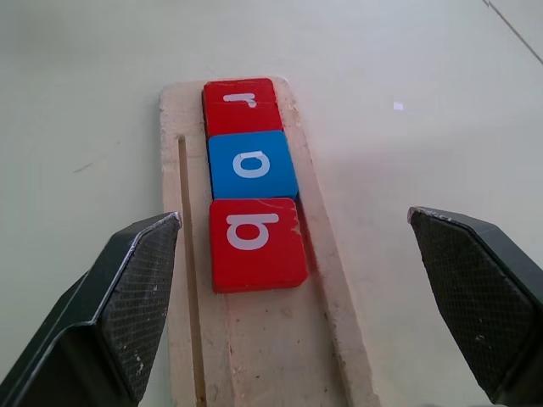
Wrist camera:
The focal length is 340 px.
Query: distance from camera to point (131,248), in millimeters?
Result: The camera is 69 millimetres from point (131,248).
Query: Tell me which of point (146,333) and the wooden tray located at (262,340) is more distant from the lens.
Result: Farther: the wooden tray located at (262,340)
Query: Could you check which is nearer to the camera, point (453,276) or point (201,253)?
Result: Point (453,276) is nearer.
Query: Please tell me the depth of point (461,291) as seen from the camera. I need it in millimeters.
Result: I'd estimate 75 millimetres.
